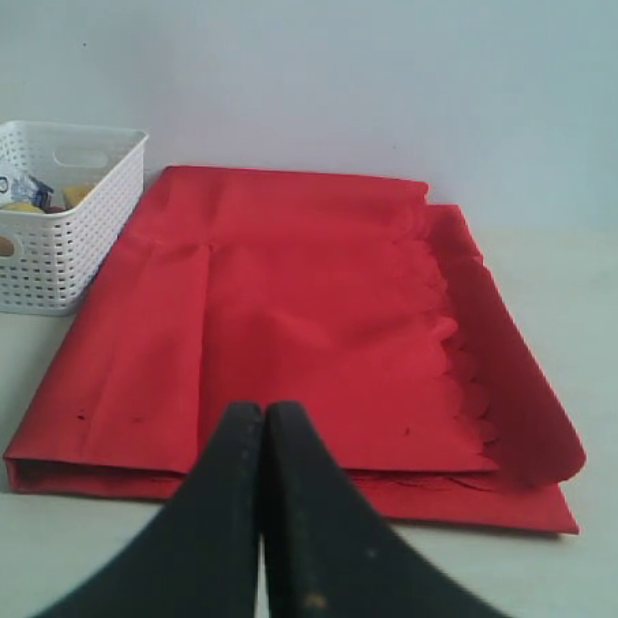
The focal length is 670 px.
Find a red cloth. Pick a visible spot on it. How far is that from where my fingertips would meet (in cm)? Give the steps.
Where the fingertips would meet: at (267, 452), depth ≈ 12.0 cm
Red cloth: at (289, 318), depth ≈ 49.5 cm
Forward = object depth - fingertip depth = 49.5 - 12.0 = 37.5 cm
Right of the fingertips ≈ 2.2 cm
Down from the fingertips ≈ 0.7 cm
Straight-line distance = √(forward² + right² + down²) = √(37.5² + 2.2² + 0.7²) = 37.6 cm
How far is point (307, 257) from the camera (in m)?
0.592
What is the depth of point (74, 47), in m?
0.638
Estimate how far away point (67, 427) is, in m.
0.372
